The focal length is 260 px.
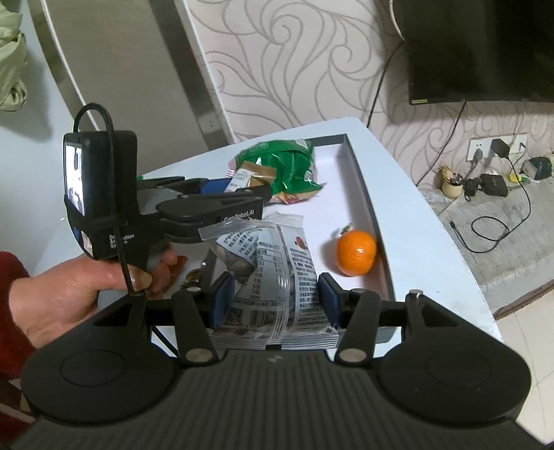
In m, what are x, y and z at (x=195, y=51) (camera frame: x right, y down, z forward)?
(-0.172, -0.363, 0.441)

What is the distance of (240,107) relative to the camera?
593mm

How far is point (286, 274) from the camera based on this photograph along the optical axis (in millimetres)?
127

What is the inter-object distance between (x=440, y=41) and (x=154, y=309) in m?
0.670

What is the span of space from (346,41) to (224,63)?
289 mm

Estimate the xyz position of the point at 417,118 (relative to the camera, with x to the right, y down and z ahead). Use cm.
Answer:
(39.2, -29.5, 60.6)

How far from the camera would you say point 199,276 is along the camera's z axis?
0.915 feet

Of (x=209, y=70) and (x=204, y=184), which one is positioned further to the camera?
(x=209, y=70)

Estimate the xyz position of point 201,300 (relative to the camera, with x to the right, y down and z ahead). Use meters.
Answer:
(-0.028, 0.028, 0.092)

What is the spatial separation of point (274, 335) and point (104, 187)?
0.413 ft

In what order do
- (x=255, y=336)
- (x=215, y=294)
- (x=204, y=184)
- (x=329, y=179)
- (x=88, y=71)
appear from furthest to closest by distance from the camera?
1. (x=88, y=71)
2. (x=329, y=179)
3. (x=204, y=184)
4. (x=255, y=336)
5. (x=215, y=294)

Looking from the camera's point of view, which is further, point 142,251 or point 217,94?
point 217,94

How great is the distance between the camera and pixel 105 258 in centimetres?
14.0

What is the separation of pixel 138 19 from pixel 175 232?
537 mm

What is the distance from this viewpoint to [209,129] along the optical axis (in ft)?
1.865

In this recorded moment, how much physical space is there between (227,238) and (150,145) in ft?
1.901

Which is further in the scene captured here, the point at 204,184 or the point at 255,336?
the point at 204,184

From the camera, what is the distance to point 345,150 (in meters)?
0.378

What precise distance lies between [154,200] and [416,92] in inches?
23.15

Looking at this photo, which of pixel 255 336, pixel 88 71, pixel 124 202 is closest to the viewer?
pixel 255 336

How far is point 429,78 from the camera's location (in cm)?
45.3

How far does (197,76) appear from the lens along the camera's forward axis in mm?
472

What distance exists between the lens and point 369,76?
21.07 inches
